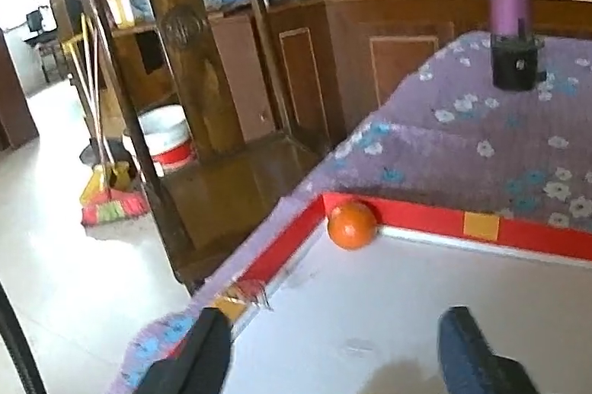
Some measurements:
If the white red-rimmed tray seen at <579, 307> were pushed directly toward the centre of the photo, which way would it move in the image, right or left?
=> left
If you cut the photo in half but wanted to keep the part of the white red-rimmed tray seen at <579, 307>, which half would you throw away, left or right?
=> left
